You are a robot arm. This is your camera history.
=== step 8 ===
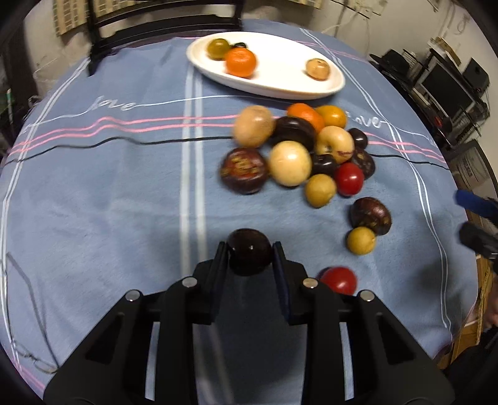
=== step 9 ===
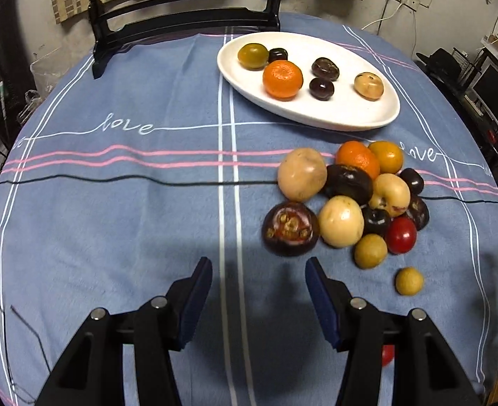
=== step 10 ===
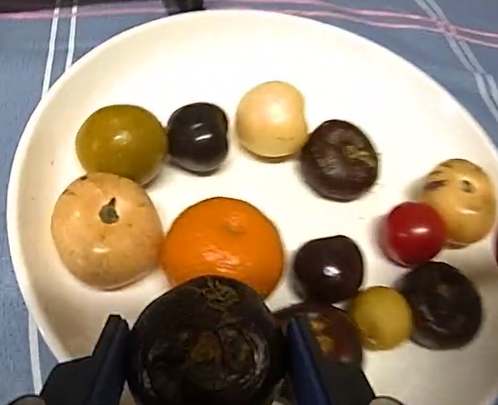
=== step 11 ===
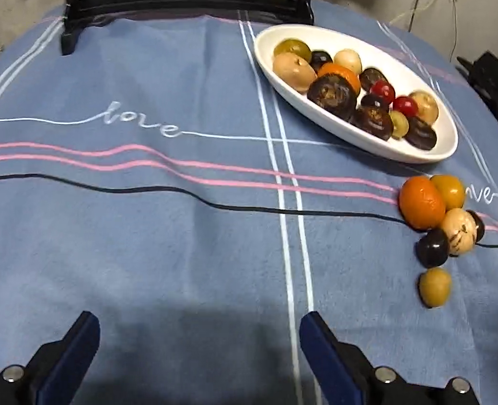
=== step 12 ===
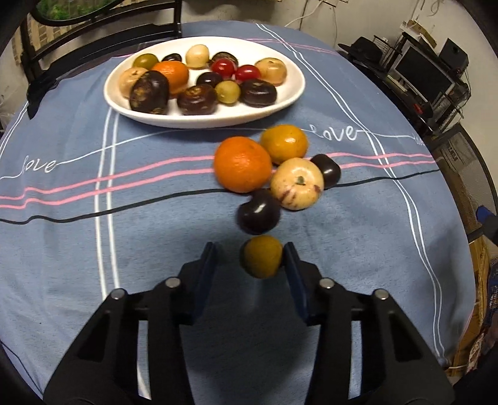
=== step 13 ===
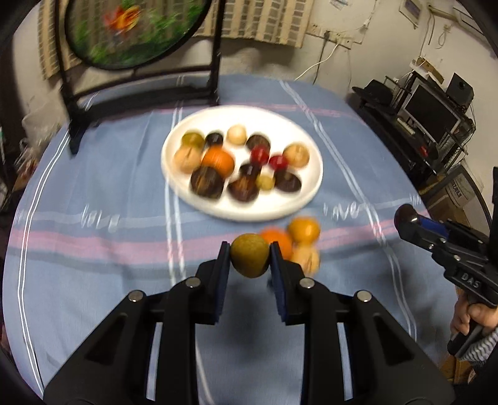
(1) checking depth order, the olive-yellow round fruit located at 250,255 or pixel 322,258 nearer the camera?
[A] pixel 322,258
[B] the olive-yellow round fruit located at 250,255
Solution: B
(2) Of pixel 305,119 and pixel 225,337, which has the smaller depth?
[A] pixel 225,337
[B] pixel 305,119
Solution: A
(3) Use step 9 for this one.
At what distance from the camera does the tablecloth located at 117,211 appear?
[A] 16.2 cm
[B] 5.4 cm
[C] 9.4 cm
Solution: A
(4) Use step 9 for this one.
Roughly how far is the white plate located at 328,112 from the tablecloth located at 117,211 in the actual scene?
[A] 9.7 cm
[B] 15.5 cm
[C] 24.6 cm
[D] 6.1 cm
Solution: C
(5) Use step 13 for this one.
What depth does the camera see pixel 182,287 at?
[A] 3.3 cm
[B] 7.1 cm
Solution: B
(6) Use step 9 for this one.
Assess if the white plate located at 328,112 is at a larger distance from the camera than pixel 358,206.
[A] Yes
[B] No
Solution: A
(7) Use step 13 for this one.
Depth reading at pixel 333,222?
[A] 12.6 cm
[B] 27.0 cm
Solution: B
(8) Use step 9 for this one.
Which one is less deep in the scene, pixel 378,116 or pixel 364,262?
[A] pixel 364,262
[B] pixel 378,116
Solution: A
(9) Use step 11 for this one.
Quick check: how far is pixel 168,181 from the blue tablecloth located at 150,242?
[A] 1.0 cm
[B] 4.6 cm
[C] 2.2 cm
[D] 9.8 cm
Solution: B
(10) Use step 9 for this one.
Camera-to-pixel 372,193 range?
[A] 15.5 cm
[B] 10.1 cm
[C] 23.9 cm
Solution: A
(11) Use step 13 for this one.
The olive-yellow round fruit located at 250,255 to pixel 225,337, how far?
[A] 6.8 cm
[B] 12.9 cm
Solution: B
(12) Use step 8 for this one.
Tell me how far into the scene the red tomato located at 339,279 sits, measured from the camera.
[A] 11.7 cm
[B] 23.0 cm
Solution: A
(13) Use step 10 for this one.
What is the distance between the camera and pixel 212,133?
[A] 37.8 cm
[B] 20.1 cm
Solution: B
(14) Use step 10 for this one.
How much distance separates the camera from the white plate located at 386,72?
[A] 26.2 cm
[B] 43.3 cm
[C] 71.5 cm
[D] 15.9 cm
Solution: A
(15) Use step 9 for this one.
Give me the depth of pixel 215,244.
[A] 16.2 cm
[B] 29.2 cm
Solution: A
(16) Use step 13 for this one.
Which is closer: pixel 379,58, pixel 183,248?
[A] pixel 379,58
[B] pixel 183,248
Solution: B
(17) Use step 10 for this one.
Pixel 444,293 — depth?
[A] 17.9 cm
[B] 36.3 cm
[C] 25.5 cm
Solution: A
